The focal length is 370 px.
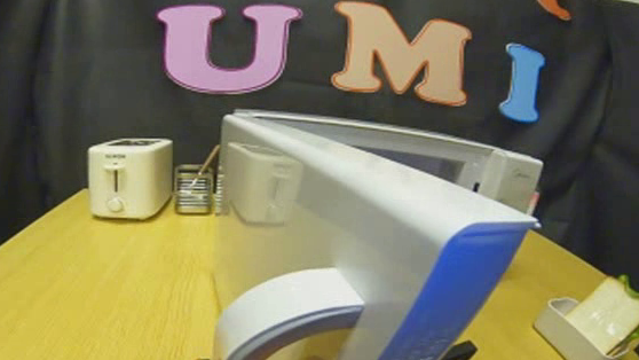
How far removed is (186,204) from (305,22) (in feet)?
1.83

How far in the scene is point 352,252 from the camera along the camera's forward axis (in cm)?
11.3

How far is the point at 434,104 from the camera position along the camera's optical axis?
896 millimetres

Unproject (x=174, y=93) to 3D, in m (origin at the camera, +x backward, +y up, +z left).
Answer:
(-0.787, 0.239, 0.323)

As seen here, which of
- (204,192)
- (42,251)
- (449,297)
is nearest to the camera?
(449,297)

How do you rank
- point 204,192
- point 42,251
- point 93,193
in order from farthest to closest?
point 204,192 → point 93,193 → point 42,251

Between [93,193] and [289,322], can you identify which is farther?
[93,193]

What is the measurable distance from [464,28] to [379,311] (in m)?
0.97

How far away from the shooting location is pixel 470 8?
0.82m

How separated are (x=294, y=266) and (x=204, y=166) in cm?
68.4

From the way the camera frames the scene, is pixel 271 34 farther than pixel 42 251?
Yes

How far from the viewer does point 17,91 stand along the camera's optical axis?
623mm

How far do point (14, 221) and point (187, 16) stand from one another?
70.1cm

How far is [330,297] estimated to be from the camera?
4.11 inches

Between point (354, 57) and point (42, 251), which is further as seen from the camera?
point (354, 57)

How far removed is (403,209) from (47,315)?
38.2 centimetres

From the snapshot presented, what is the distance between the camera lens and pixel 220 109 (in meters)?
0.83

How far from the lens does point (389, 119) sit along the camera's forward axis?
2.964 feet

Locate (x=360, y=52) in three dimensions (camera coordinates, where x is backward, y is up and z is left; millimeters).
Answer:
(-848, 353, -113)

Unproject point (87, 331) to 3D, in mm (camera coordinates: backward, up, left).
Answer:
(-272, -165, 220)

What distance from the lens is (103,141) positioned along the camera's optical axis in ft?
2.53

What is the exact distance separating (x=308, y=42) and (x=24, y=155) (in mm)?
759

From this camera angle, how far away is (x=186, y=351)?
282 millimetres
